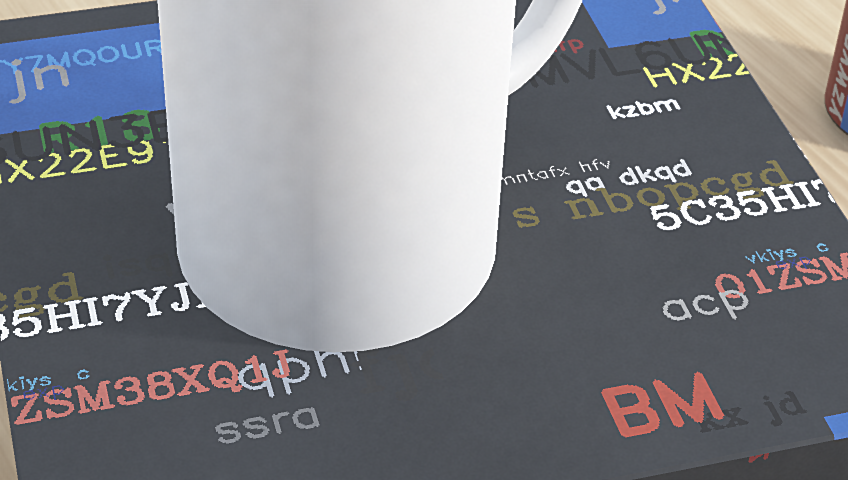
[request] Tell me the distance from the viewpoint to the spot at x=674, y=300. Reply in plain English.
[reply] From where the picture was taken, the spot at x=674, y=300 is about 38.9 centimeters away.
[request] Tell me the distance from the viewpoint to the spot at x=34, y=79. Reply in plain English.
[reply] From where the picture was taken, the spot at x=34, y=79 is about 43.8 centimeters away.
[request] Tell me the distance from the viewpoint to the spot at x=480, y=130. Reply in plain English.
[reply] From where the picture was taken, the spot at x=480, y=130 is about 35.5 centimeters away.
[request] Tell me the distance from the viewpoint to the spot at x=725, y=336. Reply in plain English.
[reply] From where the picture was taken, the spot at x=725, y=336 is about 38.2 centimeters away.
[request] Tell me the distance from the viewpoint to the spot at x=112, y=446. Reply in plain English.
[reply] From where the picture was taken, the spot at x=112, y=446 is about 35.4 centimeters away.
[request] Tell me the distance from the viewpoint to the spot at x=795, y=119. Reply in plain English.
[reply] From where the picture was taken, the spot at x=795, y=119 is about 65.4 centimeters away.
[request] How long would a straight line from the spot at x=34, y=79 to the spot at x=674, y=300 be? Reply in plain English.
[reply] The vector from the spot at x=34, y=79 to the spot at x=674, y=300 has a length of 16.2 centimeters.
[request] Looking at this photo, what's the depth of the spot at x=267, y=435? Reply in plain English.
[reply] The spot at x=267, y=435 appears at a camera distance of 35.8 centimeters.
